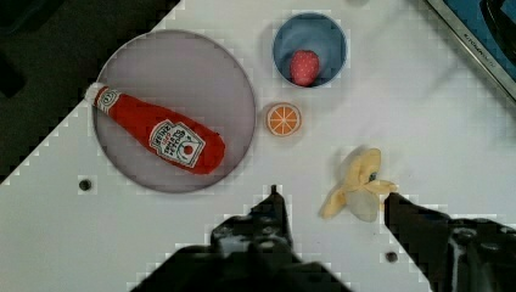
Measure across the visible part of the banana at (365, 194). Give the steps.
Real size ≈ 6.7 cm
Edges: (342, 178), (379, 204)
Apparent size = √((379 − 342)² + (204 − 178)²) = 45 px
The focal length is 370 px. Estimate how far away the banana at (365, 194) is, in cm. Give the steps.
Distance from the camera = focal length × real size ÷ apparent size = 370 × 6.7 ÷ 45 = 55.1 cm
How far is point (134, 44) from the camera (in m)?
0.579
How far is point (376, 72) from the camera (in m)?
0.601
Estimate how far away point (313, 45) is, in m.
0.590
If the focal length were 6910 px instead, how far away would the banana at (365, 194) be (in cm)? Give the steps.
Distance from the camera = focal length × real size ÷ apparent size = 6910 × 6.7 ÷ 45 = 1028.8 cm
